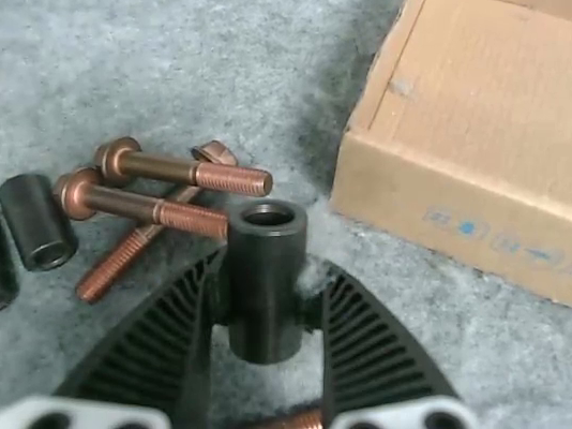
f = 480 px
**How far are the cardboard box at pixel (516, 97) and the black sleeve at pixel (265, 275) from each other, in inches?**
6.3 in.

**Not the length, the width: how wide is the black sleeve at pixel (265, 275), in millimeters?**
18 mm.

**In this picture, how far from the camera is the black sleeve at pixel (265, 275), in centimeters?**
11.4 cm.

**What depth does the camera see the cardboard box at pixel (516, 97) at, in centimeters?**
21.7 cm.

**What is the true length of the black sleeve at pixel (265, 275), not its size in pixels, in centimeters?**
4.1 cm.

